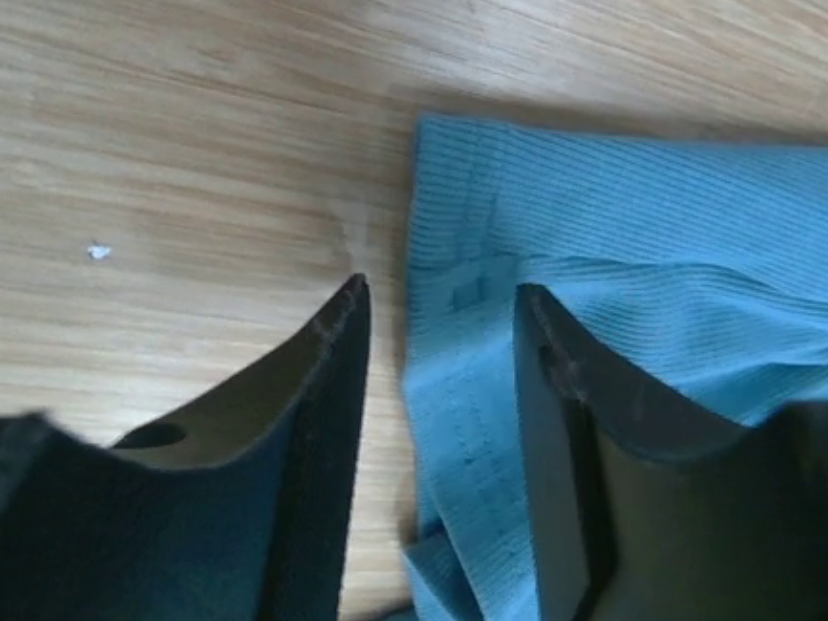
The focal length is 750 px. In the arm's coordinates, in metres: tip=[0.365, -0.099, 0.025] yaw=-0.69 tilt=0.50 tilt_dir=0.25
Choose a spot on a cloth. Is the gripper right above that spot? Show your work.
Cloth: at (760, 276)
Where the gripper would land: (439, 284)
Offset right in the picture ≈ 0.075 m
Offset up in the picture ≈ -0.009 m
Picture right, in the arm's axes = (cos(yaw), sin(yaw)) = (cos(-0.69), sin(-0.69)) = (0.771, -0.637)
Picture up, in the arm's axes = (-sin(yaw), cos(yaw)) = (0.637, 0.771)
Move = offset right × picture right + offset up × picture up = 0.075 × (0.771, -0.637) + (-0.009) × (0.637, 0.771) = (0.052, -0.055) m
Goal = tip + move = (0.365, -0.099) + (0.052, -0.055) = (0.417, -0.154) m
Distance to move = √(0.052² + (-0.055)²) = 0.076 m
Lined up (within 0.02 m)? 0.076 ≥ 0.02, so no
